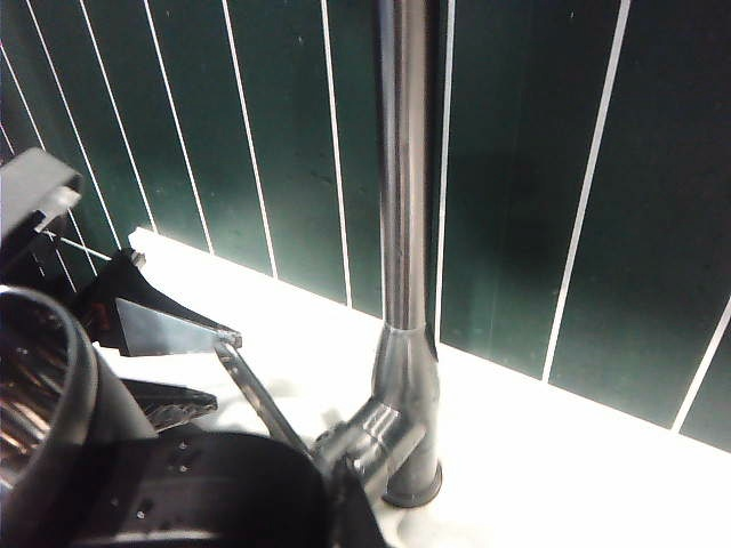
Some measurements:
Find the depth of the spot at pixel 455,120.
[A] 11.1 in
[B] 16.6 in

A

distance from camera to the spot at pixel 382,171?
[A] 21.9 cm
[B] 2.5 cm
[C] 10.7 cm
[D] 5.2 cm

A

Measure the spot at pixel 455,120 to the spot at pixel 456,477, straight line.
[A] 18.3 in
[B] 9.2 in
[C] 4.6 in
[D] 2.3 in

B

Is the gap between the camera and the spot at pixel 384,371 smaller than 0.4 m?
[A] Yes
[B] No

A

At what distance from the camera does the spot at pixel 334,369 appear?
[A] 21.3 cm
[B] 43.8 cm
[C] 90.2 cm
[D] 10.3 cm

B

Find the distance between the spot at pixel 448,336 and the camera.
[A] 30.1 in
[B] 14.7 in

B

